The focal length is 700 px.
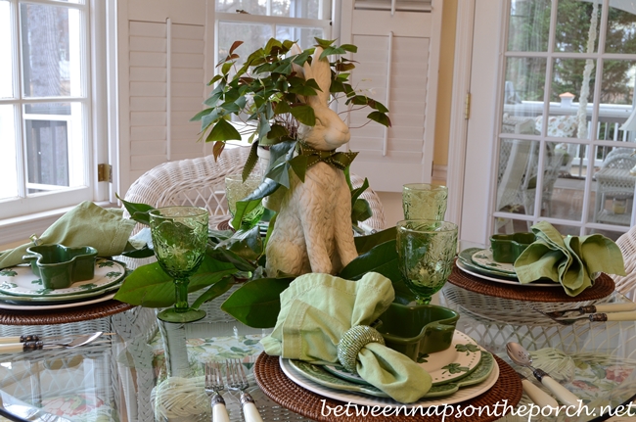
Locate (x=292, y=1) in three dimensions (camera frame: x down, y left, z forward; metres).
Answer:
(-0.99, 0.12, 3.31)

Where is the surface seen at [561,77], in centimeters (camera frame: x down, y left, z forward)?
(-60, -110, 317)

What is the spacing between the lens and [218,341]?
3.67 ft

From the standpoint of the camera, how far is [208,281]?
124cm

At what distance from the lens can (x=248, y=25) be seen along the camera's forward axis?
3.24m

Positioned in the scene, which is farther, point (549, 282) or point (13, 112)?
point (13, 112)

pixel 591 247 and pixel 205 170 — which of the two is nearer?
pixel 591 247

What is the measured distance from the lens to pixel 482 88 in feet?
10.7

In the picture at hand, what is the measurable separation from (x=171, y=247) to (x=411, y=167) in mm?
2335

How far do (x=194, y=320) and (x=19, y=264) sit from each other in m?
0.40

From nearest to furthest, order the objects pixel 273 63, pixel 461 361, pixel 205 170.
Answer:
pixel 461 361 → pixel 273 63 → pixel 205 170

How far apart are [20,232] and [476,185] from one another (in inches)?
80.1

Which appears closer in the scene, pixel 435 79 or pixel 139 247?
pixel 139 247

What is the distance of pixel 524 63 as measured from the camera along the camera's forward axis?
3.21 m

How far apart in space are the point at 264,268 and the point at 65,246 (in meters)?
0.40

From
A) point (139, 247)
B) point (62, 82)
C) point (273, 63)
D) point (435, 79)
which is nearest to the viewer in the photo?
point (273, 63)

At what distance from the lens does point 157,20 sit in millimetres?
2758

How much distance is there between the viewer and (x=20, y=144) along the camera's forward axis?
257cm

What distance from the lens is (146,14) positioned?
272 centimetres

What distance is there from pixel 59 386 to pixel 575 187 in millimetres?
2761

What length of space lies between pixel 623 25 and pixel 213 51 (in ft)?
5.84

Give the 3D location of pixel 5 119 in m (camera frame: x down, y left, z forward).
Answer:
(-0.33, 1.13, 2.53)

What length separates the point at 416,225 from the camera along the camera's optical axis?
44.9 inches
